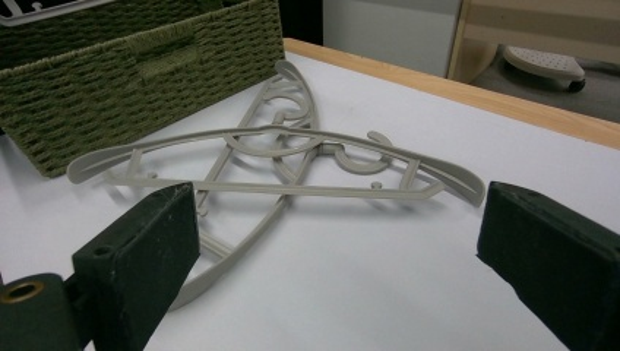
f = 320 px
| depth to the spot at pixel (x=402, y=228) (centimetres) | 27.6 |
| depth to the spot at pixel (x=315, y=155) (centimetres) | 35.6 |
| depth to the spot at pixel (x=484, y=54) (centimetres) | 165.1 |
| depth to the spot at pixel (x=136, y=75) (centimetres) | 38.6 |
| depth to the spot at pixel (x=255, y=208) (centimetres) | 31.0 |
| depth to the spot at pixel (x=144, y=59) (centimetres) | 38.8 |
